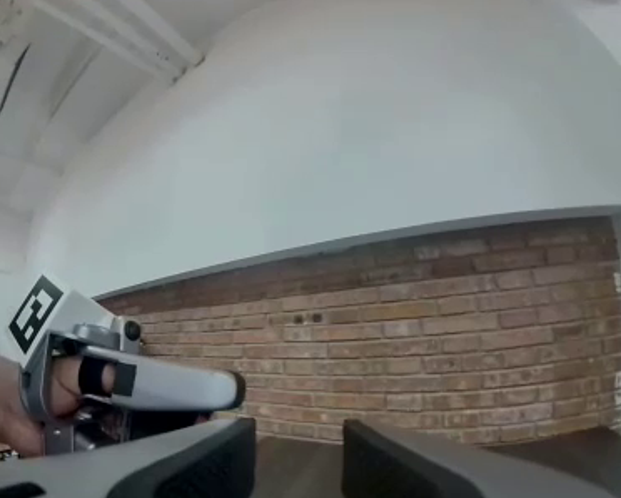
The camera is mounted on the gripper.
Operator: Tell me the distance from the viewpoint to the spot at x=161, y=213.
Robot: 44.0 in
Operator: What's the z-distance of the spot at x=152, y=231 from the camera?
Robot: 44.0 in
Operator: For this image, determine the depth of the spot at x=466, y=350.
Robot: 25.4 in
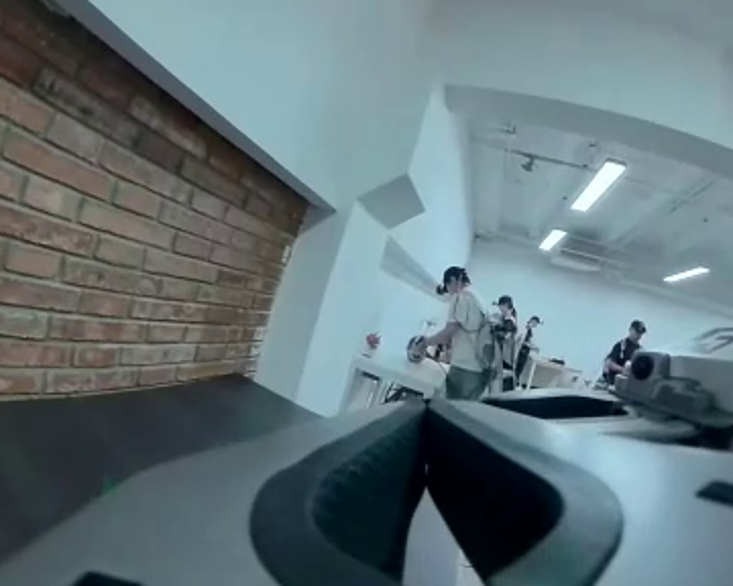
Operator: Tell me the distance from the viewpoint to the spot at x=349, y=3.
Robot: 27.5 in
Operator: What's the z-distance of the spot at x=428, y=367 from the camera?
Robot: 86.8 in
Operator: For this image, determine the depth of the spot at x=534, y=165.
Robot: 113.7 in
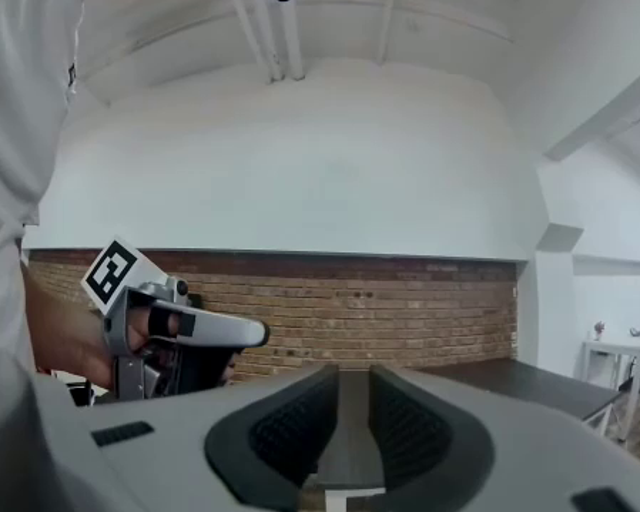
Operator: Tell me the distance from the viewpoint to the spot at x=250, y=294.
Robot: 50.7 in
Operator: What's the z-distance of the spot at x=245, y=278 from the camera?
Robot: 51.6 in
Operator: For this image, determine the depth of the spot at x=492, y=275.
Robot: 44.6 in
